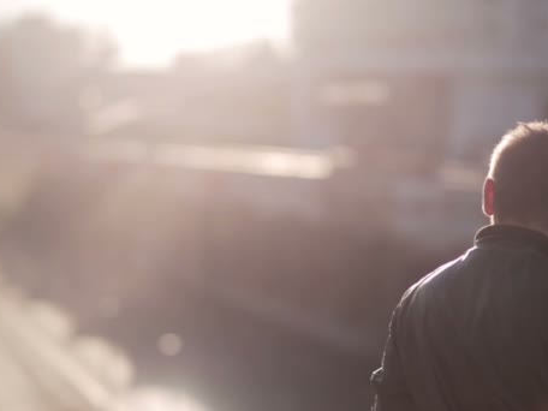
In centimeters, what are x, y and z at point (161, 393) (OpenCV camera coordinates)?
(-263, 440, 2311)

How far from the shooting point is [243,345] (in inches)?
1157

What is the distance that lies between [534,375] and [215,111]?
5996cm

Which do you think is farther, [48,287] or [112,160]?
[112,160]

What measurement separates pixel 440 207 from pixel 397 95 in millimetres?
20296

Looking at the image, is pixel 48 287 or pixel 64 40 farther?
pixel 64 40

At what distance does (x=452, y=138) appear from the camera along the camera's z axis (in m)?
41.1

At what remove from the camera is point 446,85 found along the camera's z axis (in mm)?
40857

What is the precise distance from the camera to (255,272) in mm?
36613

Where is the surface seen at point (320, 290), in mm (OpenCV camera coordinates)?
(1491, 2731, 31654)

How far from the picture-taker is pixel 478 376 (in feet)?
7.78

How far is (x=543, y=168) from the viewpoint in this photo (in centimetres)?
231

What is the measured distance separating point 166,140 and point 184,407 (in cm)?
3954

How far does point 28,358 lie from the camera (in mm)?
22974

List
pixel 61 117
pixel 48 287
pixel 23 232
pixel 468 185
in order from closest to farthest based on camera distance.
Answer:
pixel 468 185 → pixel 48 287 → pixel 23 232 → pixel 61 117

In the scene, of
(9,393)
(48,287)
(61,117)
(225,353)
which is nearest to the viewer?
(9,393)

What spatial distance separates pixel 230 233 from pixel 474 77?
455 inches

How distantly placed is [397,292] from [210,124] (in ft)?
119

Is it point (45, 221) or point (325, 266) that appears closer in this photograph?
point (325, 266)

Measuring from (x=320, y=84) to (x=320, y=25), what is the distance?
2694mm

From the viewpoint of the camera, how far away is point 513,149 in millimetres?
2363

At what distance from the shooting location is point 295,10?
157 ft

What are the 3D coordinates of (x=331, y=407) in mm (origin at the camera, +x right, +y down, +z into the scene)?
(1313, 4658, 22576)
